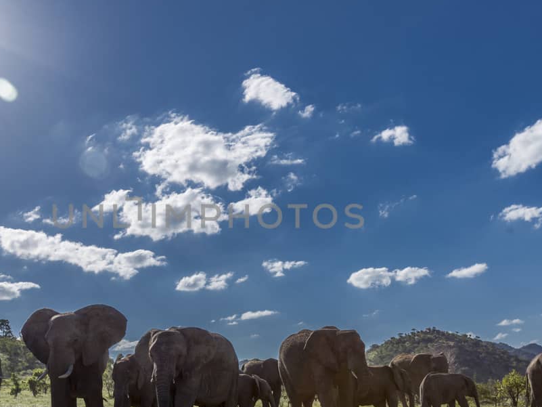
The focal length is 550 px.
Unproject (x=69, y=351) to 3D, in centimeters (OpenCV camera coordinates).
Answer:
(-644, 477, 1669)

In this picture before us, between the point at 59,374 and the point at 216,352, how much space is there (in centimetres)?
514

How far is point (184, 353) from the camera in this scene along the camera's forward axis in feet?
47.9

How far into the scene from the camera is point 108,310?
18.4 m

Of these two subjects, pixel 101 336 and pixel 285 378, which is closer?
pixel 101 336

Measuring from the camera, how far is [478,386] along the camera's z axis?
5733cm

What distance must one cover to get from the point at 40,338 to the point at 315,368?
10465 millimetres

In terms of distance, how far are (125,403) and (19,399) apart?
31065 millimetres

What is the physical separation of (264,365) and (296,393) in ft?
33.9

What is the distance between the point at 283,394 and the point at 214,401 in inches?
1353

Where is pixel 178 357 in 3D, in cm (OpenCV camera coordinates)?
(-252, 421, 1446)

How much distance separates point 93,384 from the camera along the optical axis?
56.1ft

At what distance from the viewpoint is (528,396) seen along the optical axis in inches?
1251

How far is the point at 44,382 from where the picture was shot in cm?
6138

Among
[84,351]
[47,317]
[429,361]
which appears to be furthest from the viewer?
[429,361]

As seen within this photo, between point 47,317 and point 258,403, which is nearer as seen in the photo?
point 47,317

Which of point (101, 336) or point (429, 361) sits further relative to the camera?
point (429, 361)

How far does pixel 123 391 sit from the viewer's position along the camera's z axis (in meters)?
16.3

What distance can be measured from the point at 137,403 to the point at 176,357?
605 cm

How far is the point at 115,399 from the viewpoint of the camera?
16223 millimetres

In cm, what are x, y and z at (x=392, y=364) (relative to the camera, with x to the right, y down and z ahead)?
(641, 888, 3057)

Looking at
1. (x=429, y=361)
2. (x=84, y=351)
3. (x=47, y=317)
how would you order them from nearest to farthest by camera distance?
(x=84, y=351) → (x=47, y=317) → (x=429, y=361)

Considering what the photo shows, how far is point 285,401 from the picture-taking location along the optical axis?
43127 millimetres
